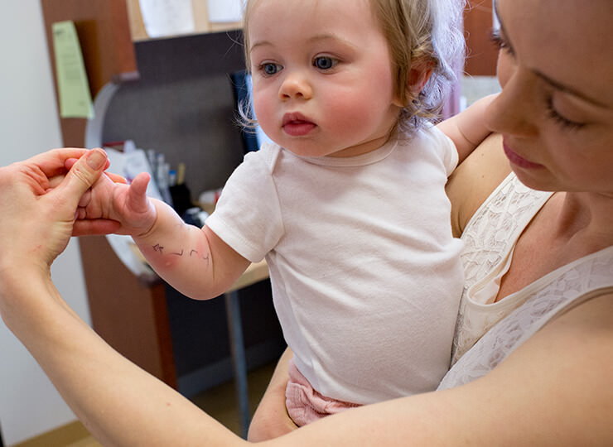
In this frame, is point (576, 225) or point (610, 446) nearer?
point (610, 446)

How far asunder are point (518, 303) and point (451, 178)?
34 centimetres

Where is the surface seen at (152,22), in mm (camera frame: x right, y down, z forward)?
(-510, -667, 2074)

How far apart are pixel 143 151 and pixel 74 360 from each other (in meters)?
2.13

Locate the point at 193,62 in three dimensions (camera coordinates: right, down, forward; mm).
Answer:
(-517, -737, 2857)

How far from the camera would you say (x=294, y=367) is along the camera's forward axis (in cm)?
108

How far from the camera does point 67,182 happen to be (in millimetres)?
827

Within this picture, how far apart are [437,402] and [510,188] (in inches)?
18.7

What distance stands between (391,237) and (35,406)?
2.29 m

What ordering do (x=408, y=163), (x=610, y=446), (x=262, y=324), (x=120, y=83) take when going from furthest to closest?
1. (x=262, y=324)
2. (x=120, y=83)
3. (x=408, y=163)
4. (x=610, y=446)

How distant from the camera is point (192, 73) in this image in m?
2.85

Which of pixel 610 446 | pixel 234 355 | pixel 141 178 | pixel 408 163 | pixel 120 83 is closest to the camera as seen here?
pixel 610 446

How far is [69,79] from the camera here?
7.59ft

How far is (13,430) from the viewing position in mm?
2641

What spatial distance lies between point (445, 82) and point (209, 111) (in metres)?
2.01

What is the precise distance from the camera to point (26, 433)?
8.78 ft

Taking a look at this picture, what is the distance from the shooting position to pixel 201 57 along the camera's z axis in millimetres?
2881

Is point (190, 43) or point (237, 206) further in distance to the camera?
point (190, 43)

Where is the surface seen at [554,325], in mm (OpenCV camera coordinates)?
(272, 112, 685)

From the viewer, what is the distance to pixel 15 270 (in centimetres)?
73

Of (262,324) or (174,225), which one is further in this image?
(262,324)

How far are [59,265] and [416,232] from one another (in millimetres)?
2050

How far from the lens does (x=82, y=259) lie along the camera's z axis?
2586mm
